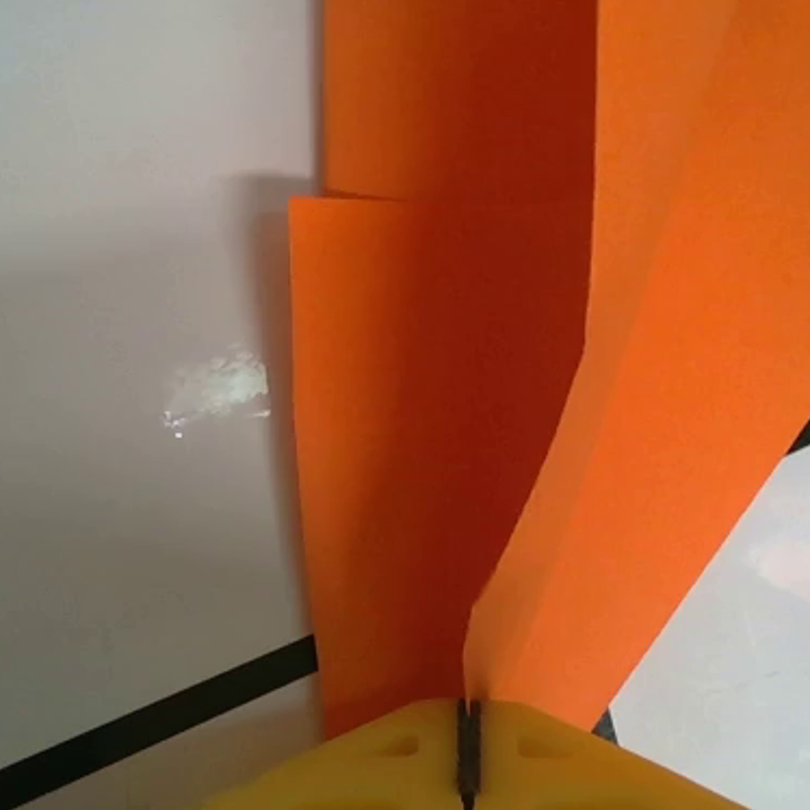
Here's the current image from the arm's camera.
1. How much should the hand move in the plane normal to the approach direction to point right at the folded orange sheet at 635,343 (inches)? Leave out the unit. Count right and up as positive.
0.8, 1.4
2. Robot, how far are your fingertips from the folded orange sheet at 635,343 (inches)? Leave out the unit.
2.1
